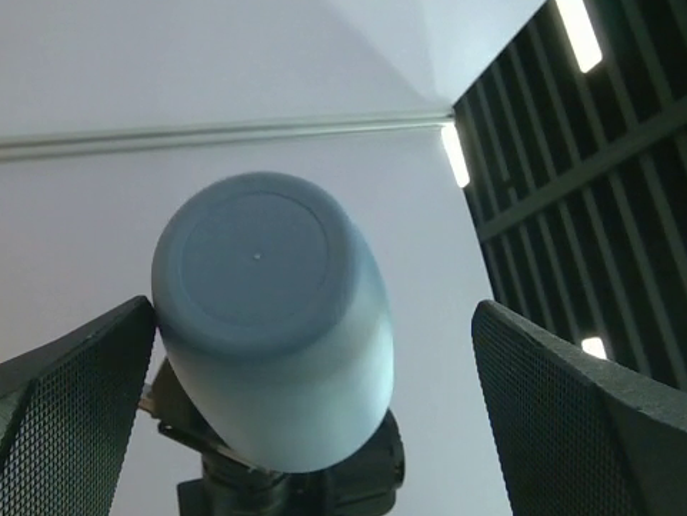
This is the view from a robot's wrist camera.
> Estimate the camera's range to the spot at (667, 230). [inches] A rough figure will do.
76 inches
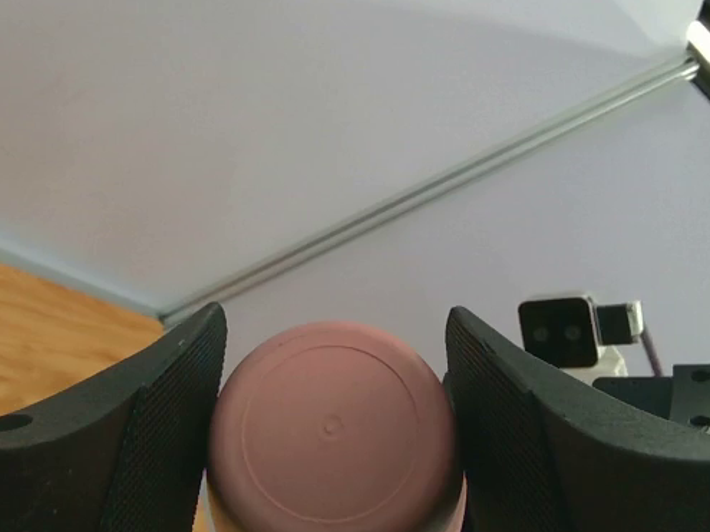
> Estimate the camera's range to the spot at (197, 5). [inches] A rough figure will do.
19 inches
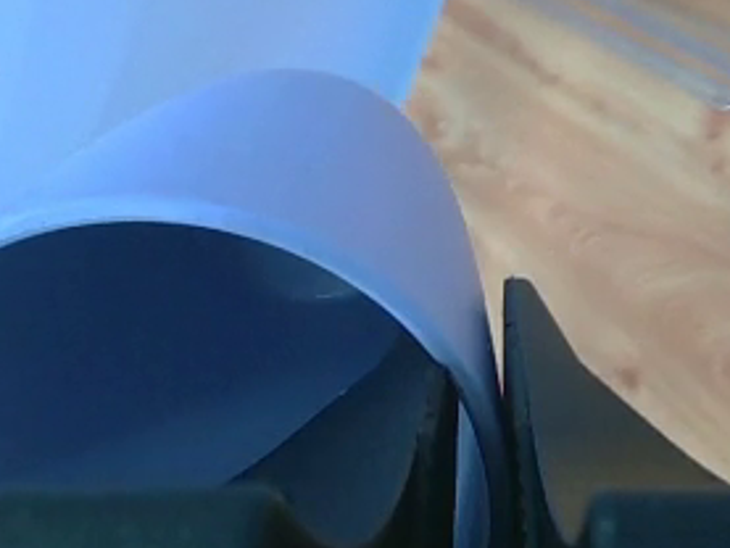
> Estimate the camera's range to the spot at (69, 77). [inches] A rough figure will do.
32 inches
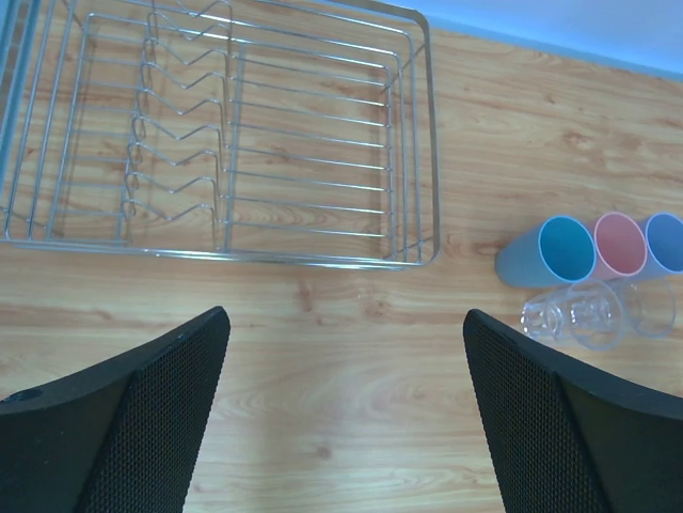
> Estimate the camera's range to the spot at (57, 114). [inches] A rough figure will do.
18 inches
